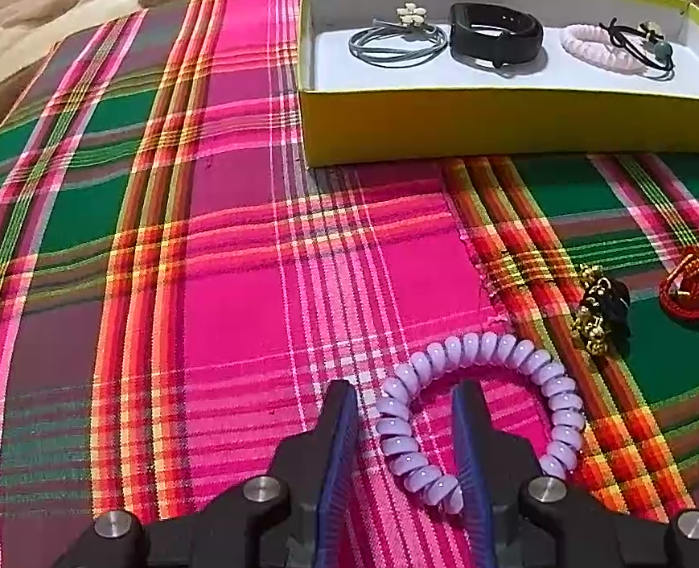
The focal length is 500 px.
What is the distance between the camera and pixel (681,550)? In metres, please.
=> 0.055
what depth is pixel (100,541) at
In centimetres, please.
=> 6.6
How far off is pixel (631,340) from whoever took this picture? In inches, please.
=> 5.4
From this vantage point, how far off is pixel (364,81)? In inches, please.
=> 9.1
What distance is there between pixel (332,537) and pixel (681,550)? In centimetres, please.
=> 5.8
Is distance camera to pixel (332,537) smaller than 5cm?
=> no
